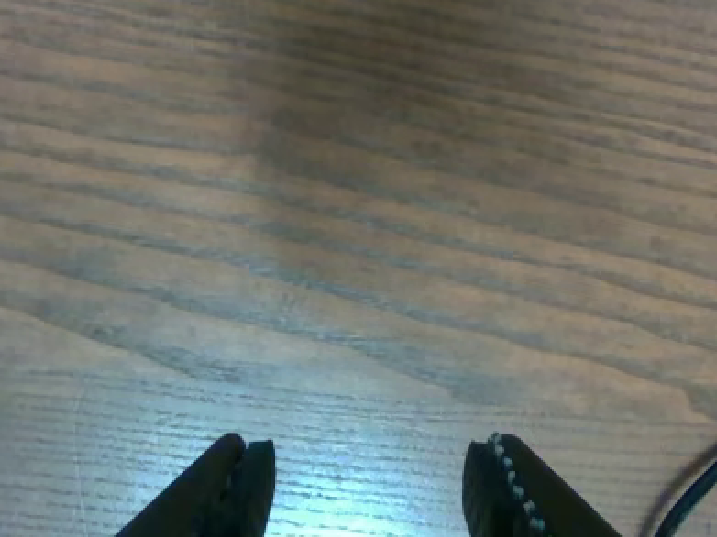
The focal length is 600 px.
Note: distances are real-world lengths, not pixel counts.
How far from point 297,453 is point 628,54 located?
0.539ft

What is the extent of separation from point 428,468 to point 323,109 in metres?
0.119

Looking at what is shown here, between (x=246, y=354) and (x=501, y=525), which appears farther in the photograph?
(x=246, y=354)

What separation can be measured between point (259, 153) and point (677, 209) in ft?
0.443

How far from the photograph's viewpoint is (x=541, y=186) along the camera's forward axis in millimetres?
187

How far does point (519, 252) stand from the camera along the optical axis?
0.189 metres

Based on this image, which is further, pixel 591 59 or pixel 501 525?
pixel 591 59

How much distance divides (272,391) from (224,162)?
0.072m

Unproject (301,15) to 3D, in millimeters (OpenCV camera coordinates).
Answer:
(-17, -76, 178)

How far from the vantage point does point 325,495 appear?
0.631 feet

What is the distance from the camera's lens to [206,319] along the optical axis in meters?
0.185

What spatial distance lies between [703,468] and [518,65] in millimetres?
148

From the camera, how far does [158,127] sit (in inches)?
7.05

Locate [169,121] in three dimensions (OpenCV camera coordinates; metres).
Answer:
(-0.057, -0.044, 0.179)

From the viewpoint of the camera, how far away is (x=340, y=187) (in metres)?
0.184

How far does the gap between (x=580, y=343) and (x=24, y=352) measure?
17.4 cm

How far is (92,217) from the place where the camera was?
180mm

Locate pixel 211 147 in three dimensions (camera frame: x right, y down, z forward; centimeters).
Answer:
(-4.4, -3.7, 18.0)

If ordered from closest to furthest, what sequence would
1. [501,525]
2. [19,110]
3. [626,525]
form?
[501,525], [19,110], [626,525]

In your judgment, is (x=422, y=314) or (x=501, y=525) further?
(x=422, y=314)

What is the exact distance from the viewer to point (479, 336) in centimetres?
19.0

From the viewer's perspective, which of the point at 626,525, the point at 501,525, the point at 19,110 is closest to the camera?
the point at 501,525

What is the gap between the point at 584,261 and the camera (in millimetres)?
190
